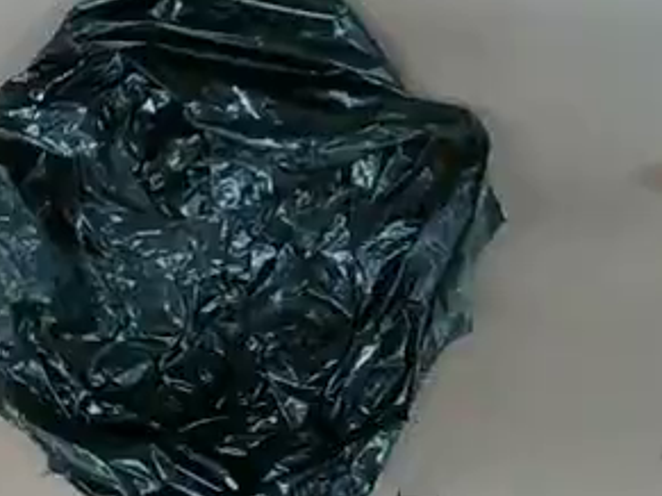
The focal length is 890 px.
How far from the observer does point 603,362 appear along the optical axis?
652 mm

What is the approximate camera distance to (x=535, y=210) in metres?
0.61

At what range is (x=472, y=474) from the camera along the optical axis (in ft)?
2.19

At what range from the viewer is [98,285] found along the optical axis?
576 millimetres

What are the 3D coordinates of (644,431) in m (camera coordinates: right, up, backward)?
(0.220, -0.130, -0.675)

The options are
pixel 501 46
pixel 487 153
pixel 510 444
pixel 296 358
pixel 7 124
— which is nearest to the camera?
pixel 7 124

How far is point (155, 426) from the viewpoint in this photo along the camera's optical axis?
0.60 metres

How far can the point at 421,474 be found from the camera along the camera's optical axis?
664 mm

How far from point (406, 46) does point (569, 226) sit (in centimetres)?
16.5

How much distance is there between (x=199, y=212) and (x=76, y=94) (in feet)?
0.37

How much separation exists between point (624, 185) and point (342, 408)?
0.769 feet

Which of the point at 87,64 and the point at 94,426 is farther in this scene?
the point at 94,426

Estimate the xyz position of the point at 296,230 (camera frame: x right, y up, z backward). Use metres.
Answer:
(-0.023, 0.011, -0.576)

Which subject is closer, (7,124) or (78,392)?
(7,124)

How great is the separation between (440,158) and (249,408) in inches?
8.57

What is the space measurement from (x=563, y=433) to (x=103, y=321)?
0.34 metres

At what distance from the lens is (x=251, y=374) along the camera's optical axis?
608mm

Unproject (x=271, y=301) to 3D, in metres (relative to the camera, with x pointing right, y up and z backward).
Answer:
(-0.040, -0.035, -0.590)

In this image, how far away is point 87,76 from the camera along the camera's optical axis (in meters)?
0.50

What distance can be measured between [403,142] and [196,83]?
0.13 m

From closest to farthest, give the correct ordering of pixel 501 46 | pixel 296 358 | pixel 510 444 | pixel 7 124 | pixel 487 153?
pixel 7 124 → pixel 487 153 → pixel 501 46 → pixel 296 358 → pixel 510 444

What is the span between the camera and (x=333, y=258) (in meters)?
0.59

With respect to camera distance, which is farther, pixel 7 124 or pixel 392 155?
pixel 392 155
